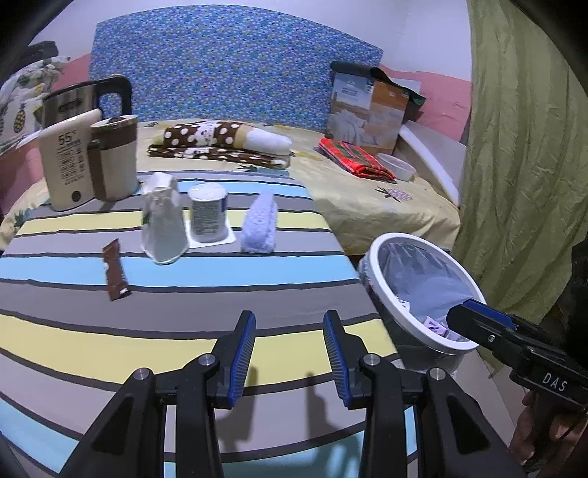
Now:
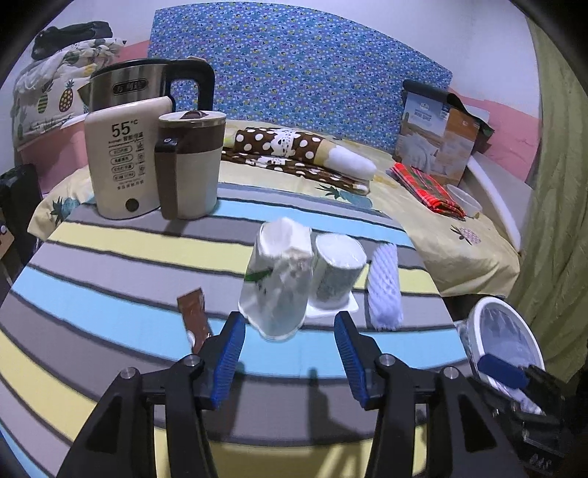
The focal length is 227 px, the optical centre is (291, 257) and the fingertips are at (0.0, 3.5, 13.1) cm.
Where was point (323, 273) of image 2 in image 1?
[193, 209]
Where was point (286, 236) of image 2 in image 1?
[155, 182]
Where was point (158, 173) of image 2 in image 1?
[90, 167]
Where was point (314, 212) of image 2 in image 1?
[215, 181]
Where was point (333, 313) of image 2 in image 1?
[212, 244]
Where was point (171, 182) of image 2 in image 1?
[100, 172]
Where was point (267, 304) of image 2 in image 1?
[152, 235]
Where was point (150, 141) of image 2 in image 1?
[86, 145]
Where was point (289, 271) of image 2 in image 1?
[154, 201]
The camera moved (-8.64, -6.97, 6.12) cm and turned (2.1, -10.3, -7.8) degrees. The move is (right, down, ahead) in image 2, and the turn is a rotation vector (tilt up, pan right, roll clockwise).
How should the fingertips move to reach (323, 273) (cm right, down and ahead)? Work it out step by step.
Same point in image 1: (193, 209)
Lens distortion: too large to triangulate
Estimated depth ~ 18.9 cm
Right of the camera = (x - centre x) * depth / focal length = (323 - 291) * 18.9 / 227 = 2.7 cm
Down from the camera = (y - centre y) * depth / focal length = (273 - 257) * 18.9 / 227 = 1.3 cm
Offset = (right, down, depth) - fingertips = (2.7, 1.3, 18.9) - (0.0, 3.5, 13.1) = (2.7, -2.2, 5.8) cm
Would closing now pinch that exact spot? no
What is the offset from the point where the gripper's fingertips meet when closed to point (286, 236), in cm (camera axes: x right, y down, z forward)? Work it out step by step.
Same point in image 1: (155, 182)
Lens distortion: too large to triangulate
Estimated depth ~ 15.1 cm
Right of the camera = (x - centre x) * depth / focal length = (286 - 291) * 15.1 / 227 = -0.3 cm
Down from the camera = (y - centre y) * depth / focal length = (236 - 257) * 15.1 / 227 = -1.4 cm
Offset = (right, down, depth) - fingertips = (-0.3, -1.4, 15.1) - (0.0, 3.5, 13.1) = (-0.3, -4.9, 2.0) cm
Would closing now pinch that exact spot? no
